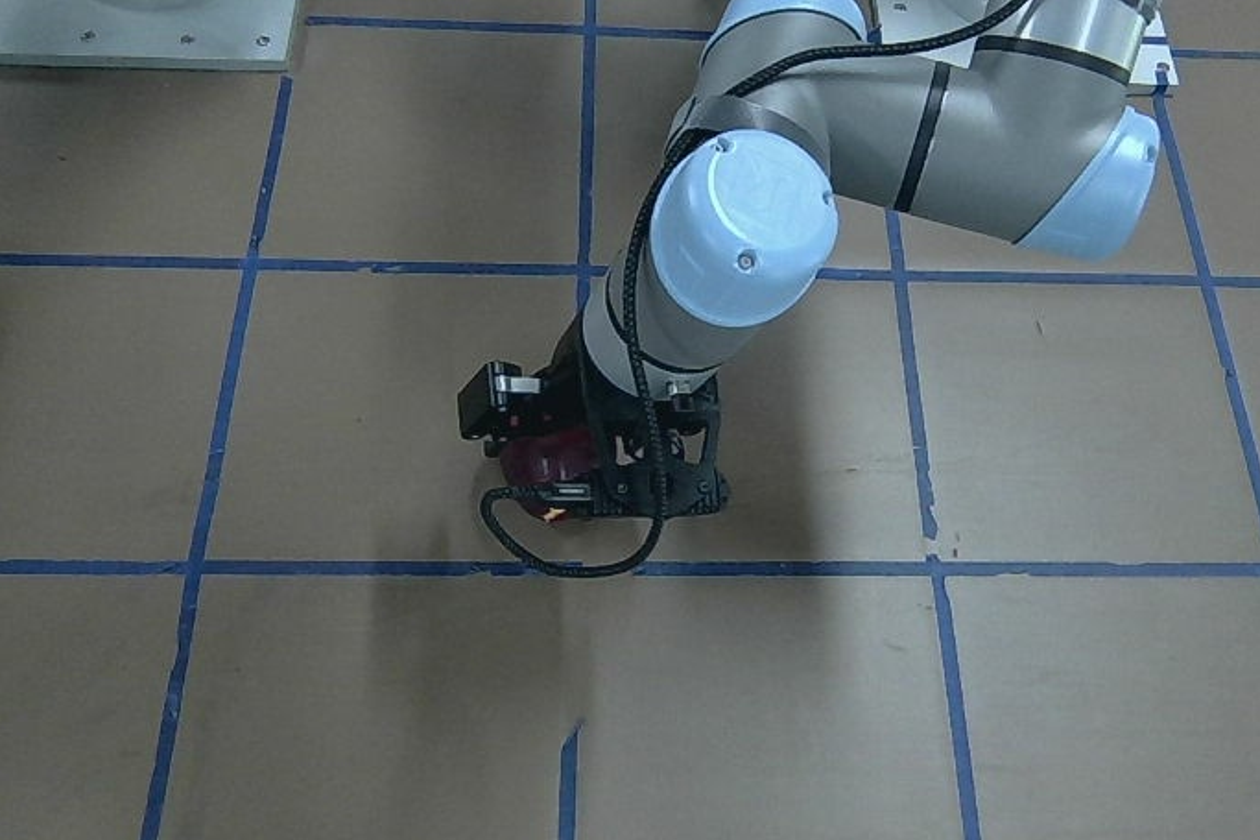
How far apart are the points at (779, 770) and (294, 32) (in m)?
0.71
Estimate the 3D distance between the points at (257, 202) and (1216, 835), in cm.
80.1
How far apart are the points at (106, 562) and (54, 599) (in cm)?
3.8
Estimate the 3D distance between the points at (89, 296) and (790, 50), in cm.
59.8
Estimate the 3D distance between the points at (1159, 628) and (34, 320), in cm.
81.8
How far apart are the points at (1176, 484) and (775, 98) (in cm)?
48.0
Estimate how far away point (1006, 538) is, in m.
0.88
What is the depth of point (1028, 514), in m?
0.89
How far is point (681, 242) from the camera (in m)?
0.55
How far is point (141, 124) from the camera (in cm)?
102.4
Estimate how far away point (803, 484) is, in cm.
89.4
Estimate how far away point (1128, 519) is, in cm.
88.9
